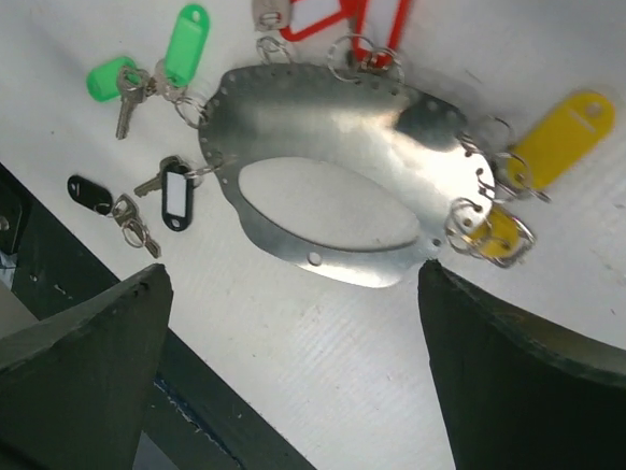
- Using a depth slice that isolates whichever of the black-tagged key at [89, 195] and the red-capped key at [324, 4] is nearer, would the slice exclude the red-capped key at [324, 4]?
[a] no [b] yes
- [a]
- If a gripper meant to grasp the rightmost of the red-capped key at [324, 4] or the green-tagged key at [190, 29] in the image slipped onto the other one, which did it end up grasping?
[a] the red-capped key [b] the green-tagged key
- [b]
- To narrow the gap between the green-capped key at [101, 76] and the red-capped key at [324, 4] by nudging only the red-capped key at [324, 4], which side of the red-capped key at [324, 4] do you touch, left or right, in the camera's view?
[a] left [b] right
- [b]
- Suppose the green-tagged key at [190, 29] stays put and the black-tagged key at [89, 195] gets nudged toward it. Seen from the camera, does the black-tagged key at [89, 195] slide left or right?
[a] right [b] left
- [a]
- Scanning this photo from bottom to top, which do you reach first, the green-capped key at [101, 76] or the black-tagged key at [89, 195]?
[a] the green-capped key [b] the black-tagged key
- [b]
